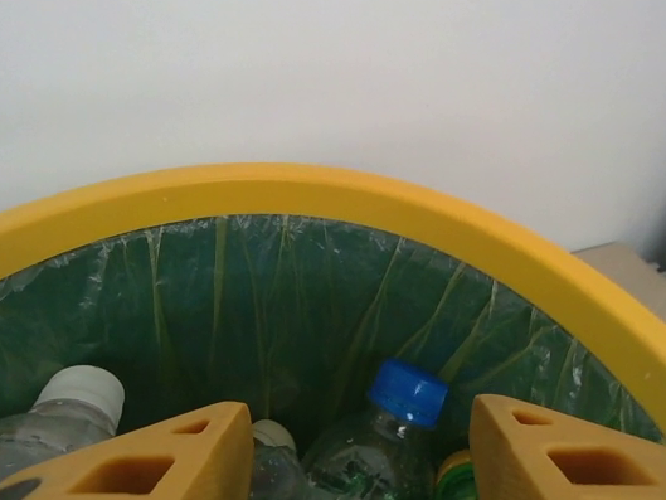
Now determine: the blue-capped bottle located at <390, 426> or the spot at pixel <417, 110>, which is farther from the camera?
the spot at pixel <417, 110>
Now determine: the spot at pixel <59, 170> or the spot at pixel <604, 69>, which is farther from the camera?
the spot at pixel <604, 69>
Now determine: the spot at pixel <156, 280> or the spot at pixel <183, 59>, which is farther from the camera?
the spot at pixel <183, 59>
Now determine: the spot at pixel <217, 38> or the spot at pixel <602, 78>, which is farther from the camera?
the spot at pixel <602, 78>
How far is the blue-capped bottle located at <390, 426> away from the spot at pixel <417, 110>?
310 mm
